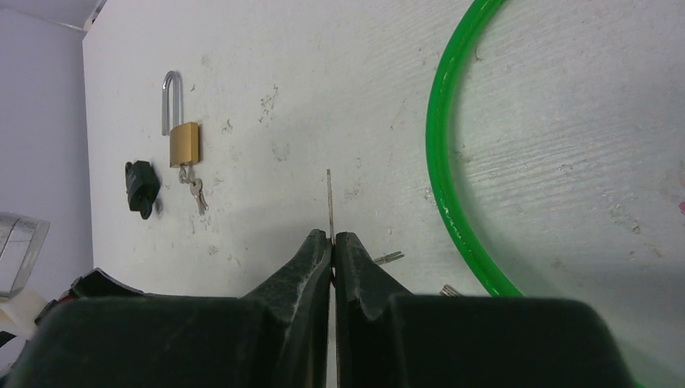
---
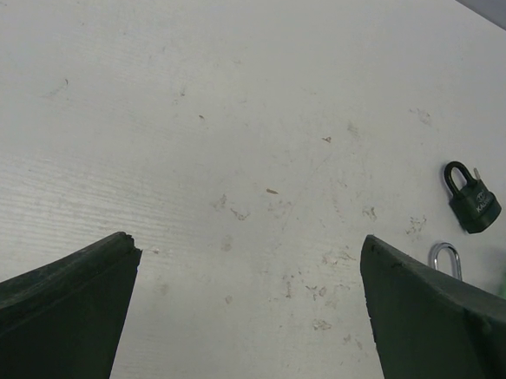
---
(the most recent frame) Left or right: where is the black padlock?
right
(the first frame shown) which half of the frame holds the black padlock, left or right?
left
